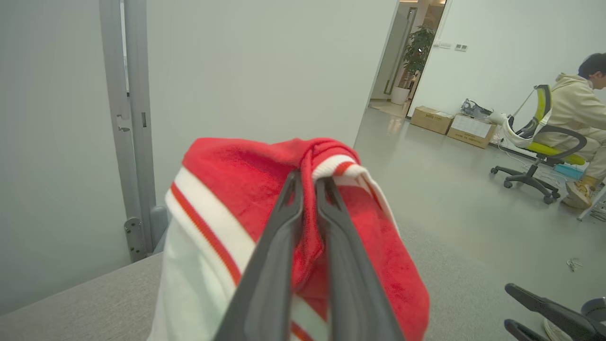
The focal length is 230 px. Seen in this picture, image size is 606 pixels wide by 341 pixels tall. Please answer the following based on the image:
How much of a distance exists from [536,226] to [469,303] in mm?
1939

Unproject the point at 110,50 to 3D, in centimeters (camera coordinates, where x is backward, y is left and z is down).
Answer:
(-42.1, 36.4, -21.3)

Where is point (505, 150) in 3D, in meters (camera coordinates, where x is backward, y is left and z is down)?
(-3.132, -2.831, -0.184)

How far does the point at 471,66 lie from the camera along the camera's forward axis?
334.9 centimetres

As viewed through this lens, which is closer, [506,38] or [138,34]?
[138,34]

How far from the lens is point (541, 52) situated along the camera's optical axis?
272.3 cm

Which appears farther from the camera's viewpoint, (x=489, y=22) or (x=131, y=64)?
(x=489, y=22)

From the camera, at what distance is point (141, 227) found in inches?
23.78

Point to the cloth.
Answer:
(246,170)

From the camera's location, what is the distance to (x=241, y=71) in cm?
63.9

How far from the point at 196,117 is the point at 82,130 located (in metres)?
0.235

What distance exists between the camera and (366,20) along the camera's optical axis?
926 millimetres

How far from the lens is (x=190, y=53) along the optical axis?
53.1 centimetres

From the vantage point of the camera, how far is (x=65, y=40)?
1.211ft

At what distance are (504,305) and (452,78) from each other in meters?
4.034

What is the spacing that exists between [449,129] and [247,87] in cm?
361.3

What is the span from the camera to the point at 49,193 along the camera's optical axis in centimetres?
43.4

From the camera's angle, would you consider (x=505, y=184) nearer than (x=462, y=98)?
Yes
